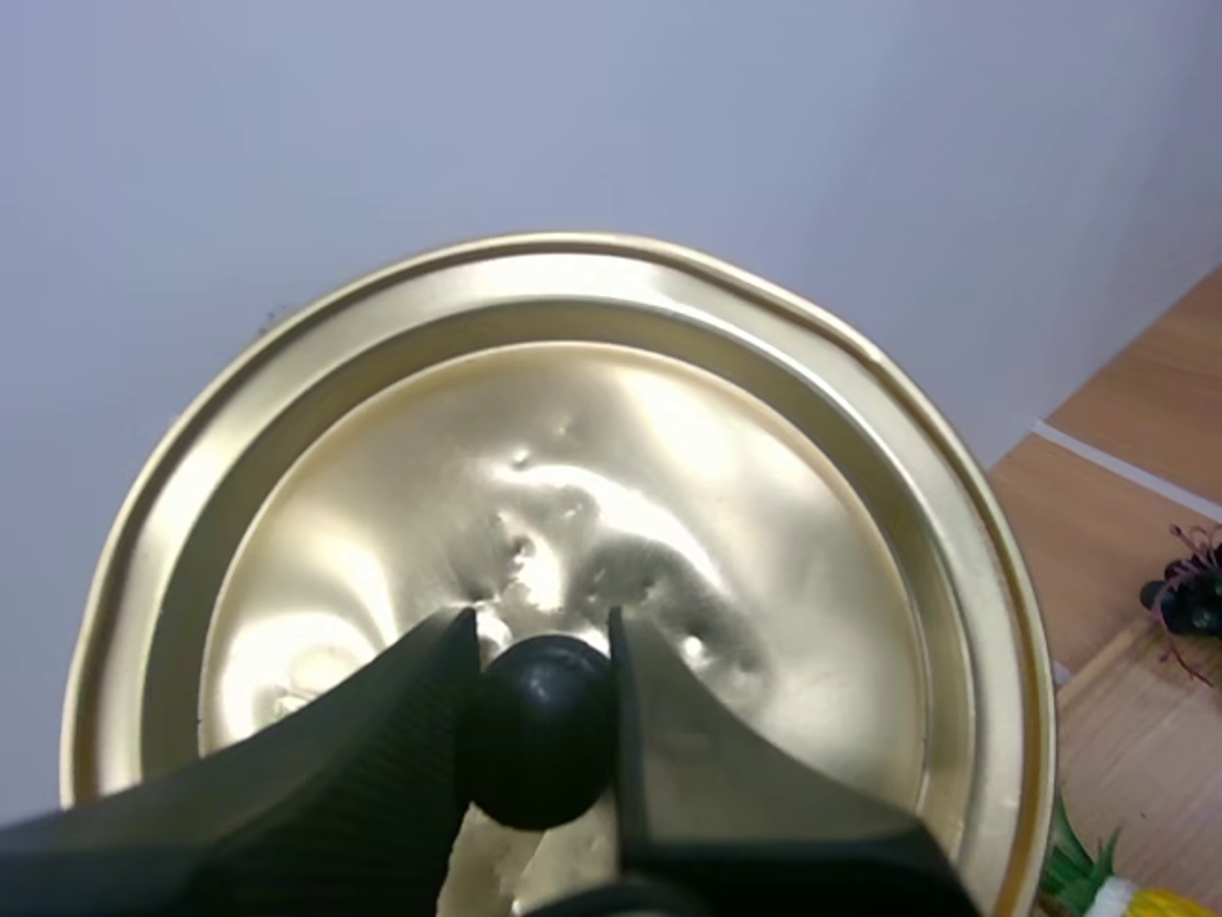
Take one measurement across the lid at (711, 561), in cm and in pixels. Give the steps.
Real size ≈ 16.2 cm
Endpoints: (129, 493), (1034, 600)
Size in pixels = √((1034 - 129)² + (600 - 493)²) = 911 px
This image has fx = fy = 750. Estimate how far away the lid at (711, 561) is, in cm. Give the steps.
Depth = focal length · real size / size in pixels = 750 · 16.2 / 911 = 13.3 cm
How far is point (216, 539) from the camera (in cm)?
14.0
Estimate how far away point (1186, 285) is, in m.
0.63
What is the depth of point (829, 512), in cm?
14.0
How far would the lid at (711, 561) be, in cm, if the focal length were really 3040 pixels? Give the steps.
Depth = focal length · real size / size in pixels = 3040 · 16.2 / 911 = 54.1 cm
